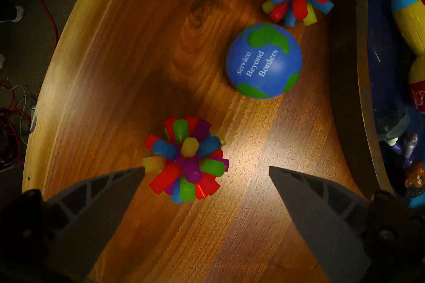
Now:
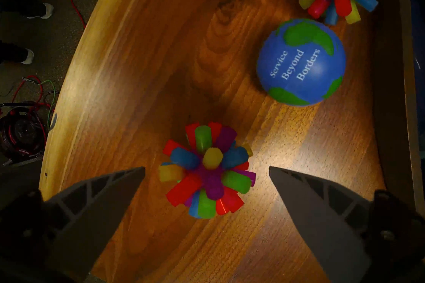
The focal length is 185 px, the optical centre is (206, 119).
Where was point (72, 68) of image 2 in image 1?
[51, 69]
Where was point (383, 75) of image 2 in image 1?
[339, 69]
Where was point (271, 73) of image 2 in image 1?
[238, 71]
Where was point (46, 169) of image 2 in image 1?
[28, 173]
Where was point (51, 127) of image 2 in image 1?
[31, 130]
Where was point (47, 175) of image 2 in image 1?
[29, 178]
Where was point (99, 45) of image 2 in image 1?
[77, 48]
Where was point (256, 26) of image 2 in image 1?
[225, 29]
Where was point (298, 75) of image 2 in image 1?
[260, 73]
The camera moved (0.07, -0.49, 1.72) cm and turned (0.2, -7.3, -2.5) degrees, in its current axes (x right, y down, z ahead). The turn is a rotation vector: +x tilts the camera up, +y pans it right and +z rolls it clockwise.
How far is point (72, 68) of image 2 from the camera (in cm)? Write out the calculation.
Same point in image 1: (51, 69)
Lens distortion: too large to triangulate
Depth ≈ 19.4 cm
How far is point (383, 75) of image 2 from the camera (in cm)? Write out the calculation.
Same point in image 1: (339, 69)
Lens distortion: too large to triangulate
Depth ≈ 14.1 cm
